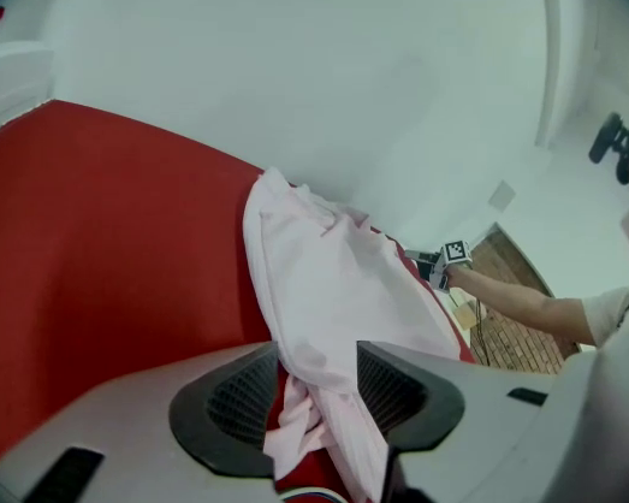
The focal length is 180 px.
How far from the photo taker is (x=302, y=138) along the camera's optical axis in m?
0.37

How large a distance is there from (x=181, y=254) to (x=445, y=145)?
0.80m

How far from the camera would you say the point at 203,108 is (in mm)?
250

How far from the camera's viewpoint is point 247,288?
17.1cm

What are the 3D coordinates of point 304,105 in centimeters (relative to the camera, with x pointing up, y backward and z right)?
(29.9, -31.4, -2.0)

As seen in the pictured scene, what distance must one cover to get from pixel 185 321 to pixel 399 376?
0.14 meters

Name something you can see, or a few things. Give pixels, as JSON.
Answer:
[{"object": "shirt", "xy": [315, 301]}]

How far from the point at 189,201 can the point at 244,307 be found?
14.3cm

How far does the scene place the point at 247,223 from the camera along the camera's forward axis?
20.5 cm

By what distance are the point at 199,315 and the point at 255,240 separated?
9.8cm

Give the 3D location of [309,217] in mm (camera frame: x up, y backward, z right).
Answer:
(61, -321, -9)

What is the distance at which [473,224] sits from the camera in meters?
1.19

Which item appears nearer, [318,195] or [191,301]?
[191,301]

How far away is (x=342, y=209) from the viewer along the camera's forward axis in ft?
1.72

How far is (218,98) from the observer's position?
24.7 centimetres

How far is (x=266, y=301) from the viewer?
15.6 cm

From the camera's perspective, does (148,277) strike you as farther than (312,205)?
No

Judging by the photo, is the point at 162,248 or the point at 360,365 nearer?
the point at 360,365
